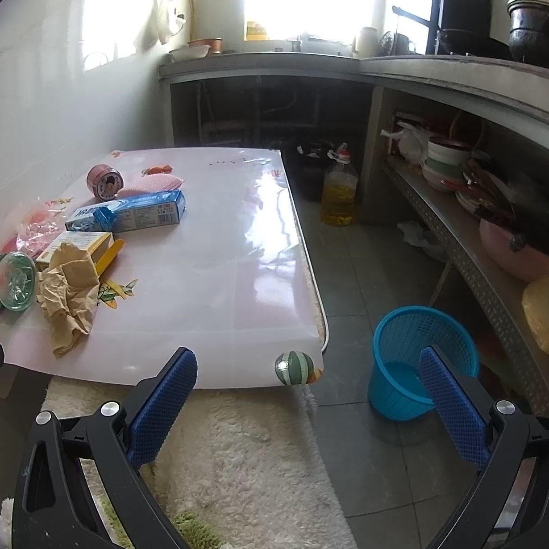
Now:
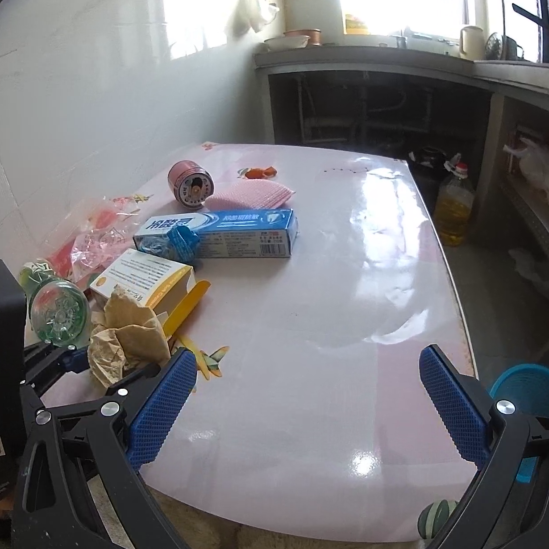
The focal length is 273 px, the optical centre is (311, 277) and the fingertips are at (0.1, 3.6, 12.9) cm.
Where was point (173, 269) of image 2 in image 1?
[99, 236]
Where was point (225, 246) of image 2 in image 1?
[133, 220]
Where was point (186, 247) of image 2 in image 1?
[106, 222]
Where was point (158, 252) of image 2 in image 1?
[86, 228]
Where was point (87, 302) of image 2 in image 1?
[35, 269]
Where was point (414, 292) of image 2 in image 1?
[267, 233]
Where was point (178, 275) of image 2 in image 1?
[102, 238]
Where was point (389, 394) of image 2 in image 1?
[244, 290]
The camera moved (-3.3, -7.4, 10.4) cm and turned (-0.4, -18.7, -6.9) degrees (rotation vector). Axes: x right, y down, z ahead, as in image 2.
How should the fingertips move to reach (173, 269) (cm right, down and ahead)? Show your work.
In image 1: (99, 236)
Lens distortion: too large to triangulate
Depth by eye: about 23.8 cm
Right of the camera: about -13.2 cm
Down from the camera: about -0.8 cm
Offset = (right, down, depth) - fingertips = (-13.2, -0.8, 23.8) - (0.1, 3.6, 12.9) = (-13.3, -4.4, 10.9) cm
Between the fingers? no
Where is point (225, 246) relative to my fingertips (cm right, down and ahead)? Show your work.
In image 1: (133, 220)
Lens distortion: too large to triangulate
Depth by eye: about 28.6 cm
Right of the camera: about -9.4 cm
Down from the camera: about -3.4 cm
Offset = (right, down, depth) - fingertips = (-9.4, -3.4, 28.6) - (0.1, 3.6, 12.9) = (-9.5, -7.0, 15.7) cm
Between the fingers? no
